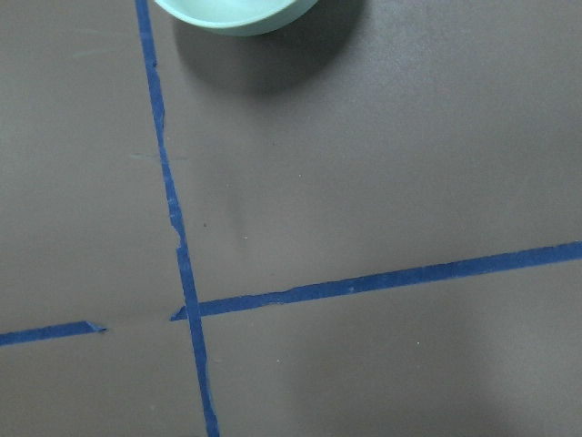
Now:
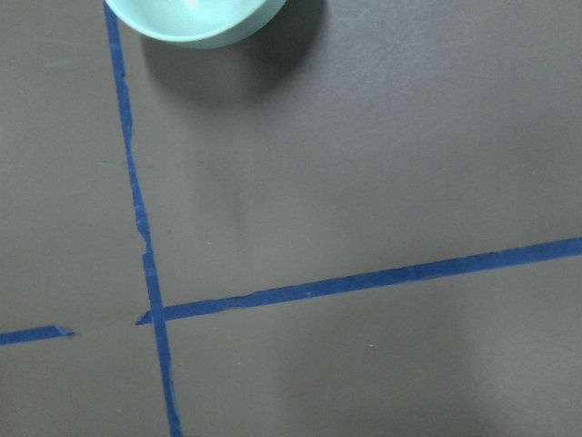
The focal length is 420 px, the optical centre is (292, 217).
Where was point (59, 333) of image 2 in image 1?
[91, 329]
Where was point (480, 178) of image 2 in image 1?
[532, 170]
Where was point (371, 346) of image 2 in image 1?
[416, 343]
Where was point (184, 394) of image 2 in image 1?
[220, 391]
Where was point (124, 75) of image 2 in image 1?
[155, 64]
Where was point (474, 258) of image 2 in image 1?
[525, 252]
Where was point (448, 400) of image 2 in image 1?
[497, 398]
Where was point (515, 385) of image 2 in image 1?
[566, 383]
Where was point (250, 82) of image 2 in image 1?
[288, 71]
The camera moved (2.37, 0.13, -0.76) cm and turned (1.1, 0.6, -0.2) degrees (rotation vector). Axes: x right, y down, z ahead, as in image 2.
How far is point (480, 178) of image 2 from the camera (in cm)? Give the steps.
In image 1: (532, 170)
Lens distortion: small
Without the rotation = (532, 170) rotated by (-1.1, -0.6, 0.2) degrees = (526, 179)
Disparity in x = 526 − 480 = 46 px
Pixels from centre = 526 − 292 = 234 px
Depth = (focal length × move right − pixels from centre × move ahead) ÷ disparity = (420 × 2.37 − 234 × (-0.76)) ÷ 46 = (995.4 − (-177.84)) ÷ 46 = 1173.24 ÷ 46 = 25.5 cm
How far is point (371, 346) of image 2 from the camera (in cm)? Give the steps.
In image 1: (416, 343)
Lens distortion: small
Without the rotation = (416, 343) rotated by (-1.1, -0.6, 0.2) degrees = (412, 352)
Disparity in x = 412 − 371 = 41 px
Pixels from centre = 412 − 292 = 120 px
Depth = (focal length × move right − pixels from centre × move ahead) ÷ disparity = (420 × 2.37 − 120 × (-0.76)) ÷ 41 = (995.4 − (-91.2)) ÷ 41 = 1086.6 ÷ 41 = 26.5 cm
